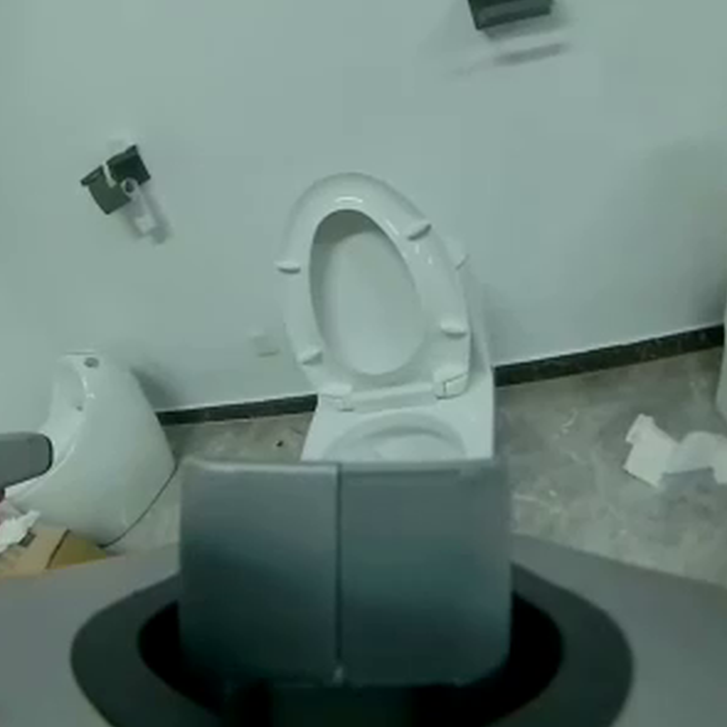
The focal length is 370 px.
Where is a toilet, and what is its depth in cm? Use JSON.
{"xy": [375, 287], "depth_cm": 71.7}
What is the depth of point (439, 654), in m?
0.061
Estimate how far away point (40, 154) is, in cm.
95.3
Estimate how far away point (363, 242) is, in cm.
68.6
